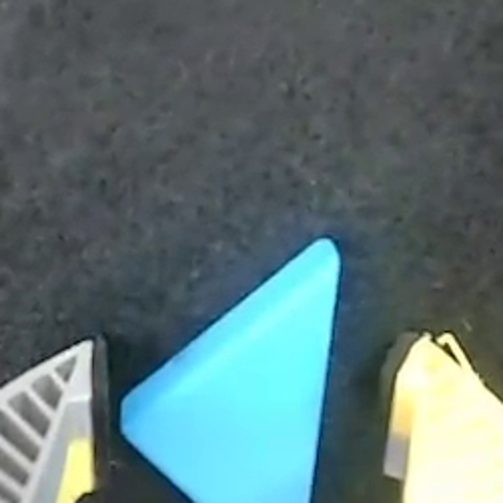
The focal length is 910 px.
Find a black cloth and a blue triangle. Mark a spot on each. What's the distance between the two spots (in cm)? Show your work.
Black cloth: pixel (131, 7), depth ≈ 10.3 cm
Blue triangle: pixel (241, 409), depth ≈ 11.7 cm
Offset across the image ≈ 5.0 cm
Depth offset = 11.7 - 10.3 = 1.4 cm
Total distance = √(offset across the image² + depth offset²) = √(5.0² + 1.4²) = 5.2 cm
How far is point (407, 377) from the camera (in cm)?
11.3
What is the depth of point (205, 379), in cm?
11.6
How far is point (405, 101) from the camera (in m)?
0.107
